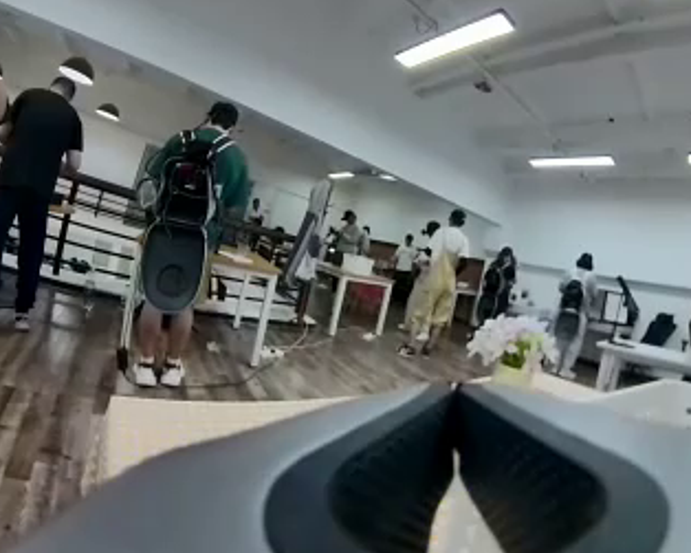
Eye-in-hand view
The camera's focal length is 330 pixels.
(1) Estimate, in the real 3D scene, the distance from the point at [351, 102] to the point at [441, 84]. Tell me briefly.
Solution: 1.16 m or so.
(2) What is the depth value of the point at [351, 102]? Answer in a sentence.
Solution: The depth is 3.62 m.
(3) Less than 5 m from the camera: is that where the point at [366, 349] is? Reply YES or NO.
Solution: YES
